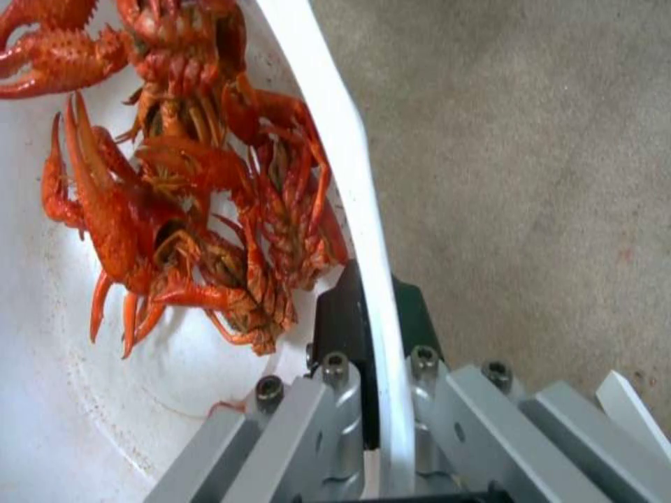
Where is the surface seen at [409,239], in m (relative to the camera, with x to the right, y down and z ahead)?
(0.149, -0.019, 0.680)

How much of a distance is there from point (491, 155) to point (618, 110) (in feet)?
0.667

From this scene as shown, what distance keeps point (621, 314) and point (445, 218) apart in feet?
1.062

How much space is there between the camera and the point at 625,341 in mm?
601

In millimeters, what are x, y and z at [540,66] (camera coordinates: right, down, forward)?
(361, -245, 597)

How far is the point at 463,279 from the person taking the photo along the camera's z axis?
0.659 metres

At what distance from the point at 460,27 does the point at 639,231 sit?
0.409m

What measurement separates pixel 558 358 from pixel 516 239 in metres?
0.181

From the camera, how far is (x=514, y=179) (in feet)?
2.048

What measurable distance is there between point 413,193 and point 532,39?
282 millimetres

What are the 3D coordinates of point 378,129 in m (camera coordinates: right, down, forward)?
(0.086, -0.183, 0.679)

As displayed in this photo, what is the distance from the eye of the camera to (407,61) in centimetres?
65.4

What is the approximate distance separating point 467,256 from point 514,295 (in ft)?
0.325

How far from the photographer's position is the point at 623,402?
56.3cm

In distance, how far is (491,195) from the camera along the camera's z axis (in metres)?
0.636

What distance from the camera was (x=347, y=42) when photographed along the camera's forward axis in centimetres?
67.9

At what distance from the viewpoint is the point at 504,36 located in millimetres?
607

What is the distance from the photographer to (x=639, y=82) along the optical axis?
564mm
